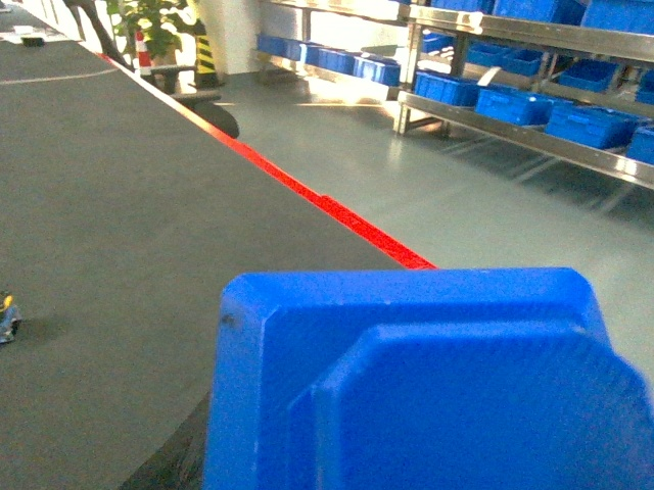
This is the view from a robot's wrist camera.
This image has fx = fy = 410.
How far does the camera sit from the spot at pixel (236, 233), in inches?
22.4 in
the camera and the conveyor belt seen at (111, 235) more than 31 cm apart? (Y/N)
Y
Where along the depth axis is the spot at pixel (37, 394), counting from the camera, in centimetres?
34.2 cm
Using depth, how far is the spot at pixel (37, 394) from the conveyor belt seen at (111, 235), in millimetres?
256 mm
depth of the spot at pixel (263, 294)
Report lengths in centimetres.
6.9 cm
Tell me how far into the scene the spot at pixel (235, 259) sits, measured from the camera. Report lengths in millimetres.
517 mm
